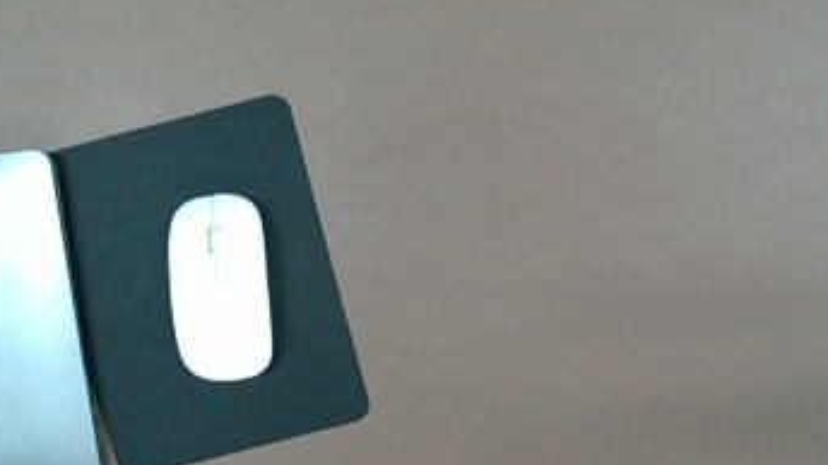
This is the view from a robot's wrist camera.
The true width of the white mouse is 2.2 inches.
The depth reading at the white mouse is 22.0 inches.
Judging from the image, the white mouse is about 4.4 inches long.
